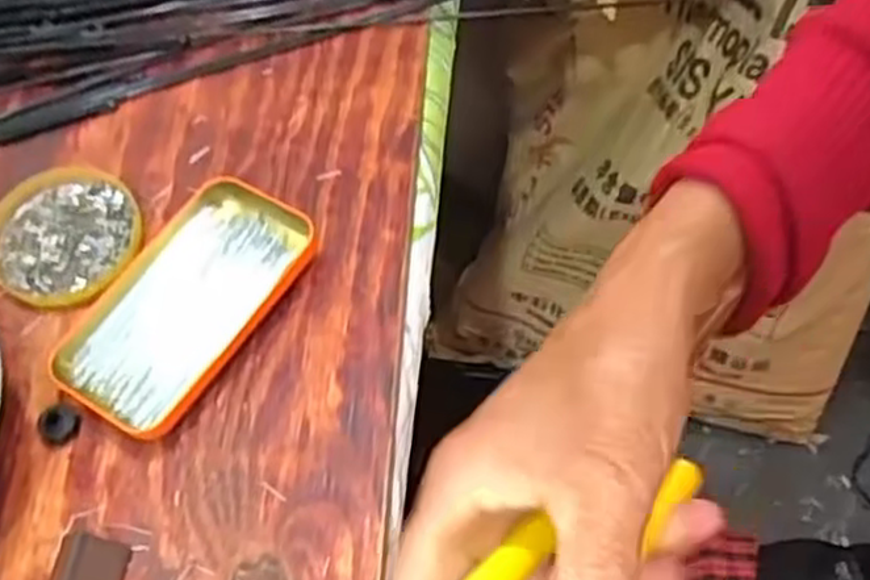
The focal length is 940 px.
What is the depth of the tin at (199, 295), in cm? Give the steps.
Edge pixels: (277, 200), (95, 416)
Actual span ≈ 14.6 cm
Span in pixels = √((277 − 95)² + (416 − 200)²) = 282 px
Distance from the camera = focal length × actual span / span in pixels = 940 × 14.6 / 282 = 48.7 cm
